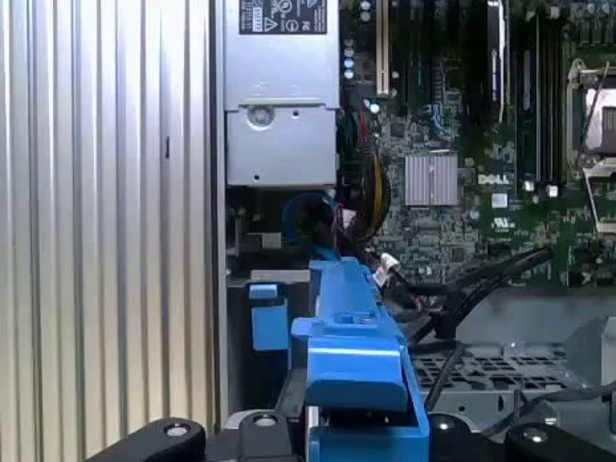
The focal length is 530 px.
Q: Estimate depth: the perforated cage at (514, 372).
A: 41.5cm.
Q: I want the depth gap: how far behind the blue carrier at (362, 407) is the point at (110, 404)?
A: 36.5cm.
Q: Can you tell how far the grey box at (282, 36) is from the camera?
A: 29.4cm.
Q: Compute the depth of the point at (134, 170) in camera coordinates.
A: 46.5cm.
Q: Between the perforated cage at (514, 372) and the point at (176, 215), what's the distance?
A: 31.2cm.
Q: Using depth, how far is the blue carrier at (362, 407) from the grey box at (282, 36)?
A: 23.8cm.
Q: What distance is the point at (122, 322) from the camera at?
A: 47.0cm.
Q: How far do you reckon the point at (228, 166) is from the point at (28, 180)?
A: 26.3cm.
